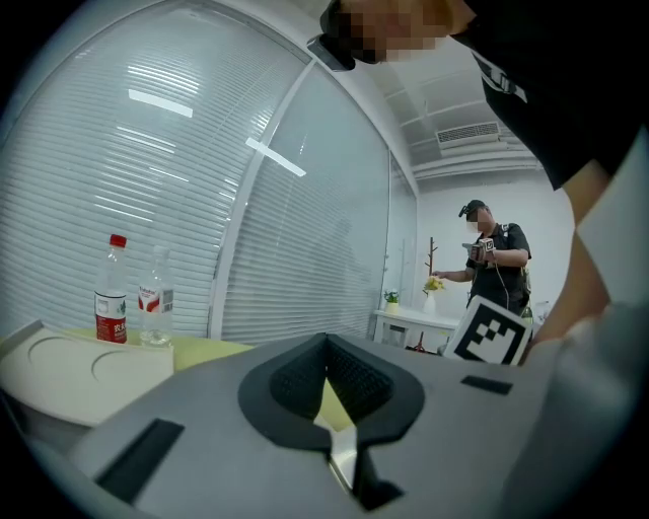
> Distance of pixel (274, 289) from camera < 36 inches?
Yes.
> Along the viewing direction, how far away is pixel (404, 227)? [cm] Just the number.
181.1
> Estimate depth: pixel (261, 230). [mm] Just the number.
535
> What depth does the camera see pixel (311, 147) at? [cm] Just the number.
74.7
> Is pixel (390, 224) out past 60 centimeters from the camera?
Yes.
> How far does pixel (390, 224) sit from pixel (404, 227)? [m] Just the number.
0.494
